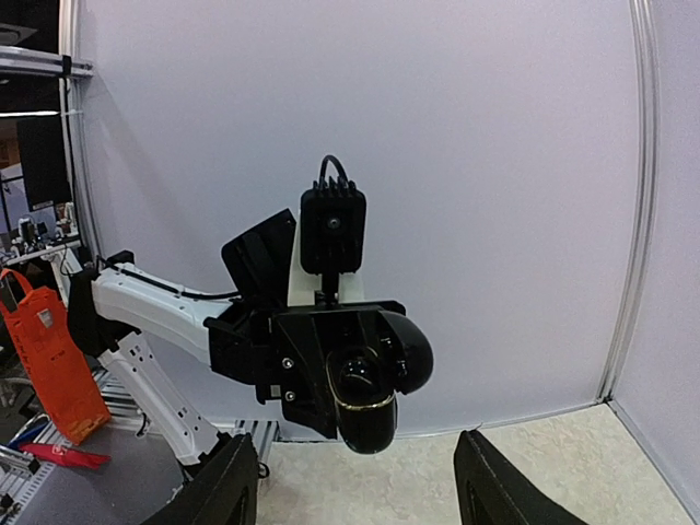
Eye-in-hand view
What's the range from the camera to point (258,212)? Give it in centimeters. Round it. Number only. 57
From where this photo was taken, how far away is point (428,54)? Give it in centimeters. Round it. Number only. 49
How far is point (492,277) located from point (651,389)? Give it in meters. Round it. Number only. 0.41
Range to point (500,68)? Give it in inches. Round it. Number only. 19
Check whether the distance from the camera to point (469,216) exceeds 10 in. yep
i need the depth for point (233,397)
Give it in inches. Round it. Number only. 28
